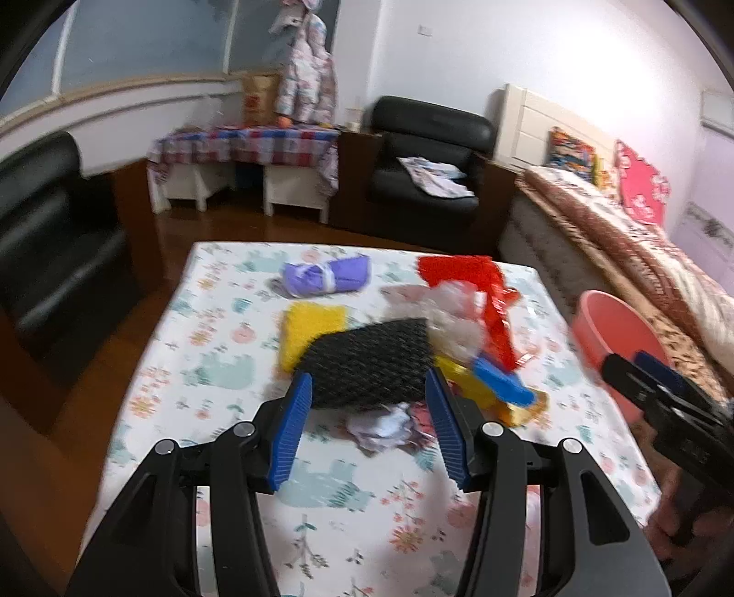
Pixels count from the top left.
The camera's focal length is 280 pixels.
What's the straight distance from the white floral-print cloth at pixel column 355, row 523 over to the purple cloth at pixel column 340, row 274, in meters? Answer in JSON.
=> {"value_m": 0.240}
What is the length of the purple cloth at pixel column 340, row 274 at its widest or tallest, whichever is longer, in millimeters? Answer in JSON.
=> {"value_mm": 99}
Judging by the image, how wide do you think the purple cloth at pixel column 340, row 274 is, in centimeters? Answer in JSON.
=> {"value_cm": 3.2}
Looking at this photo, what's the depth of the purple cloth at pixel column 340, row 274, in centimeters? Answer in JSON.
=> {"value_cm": 30.7}
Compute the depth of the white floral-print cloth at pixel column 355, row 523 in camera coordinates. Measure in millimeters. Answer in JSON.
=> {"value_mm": 140}
